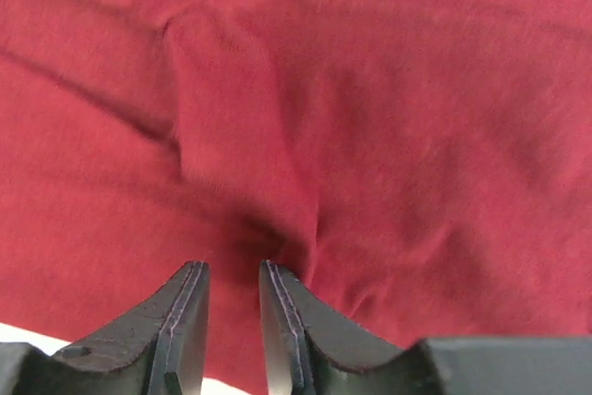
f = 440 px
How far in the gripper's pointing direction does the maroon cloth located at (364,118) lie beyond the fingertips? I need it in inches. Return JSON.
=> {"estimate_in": 1.6}
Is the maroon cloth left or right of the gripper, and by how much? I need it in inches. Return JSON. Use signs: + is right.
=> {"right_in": 1.9}
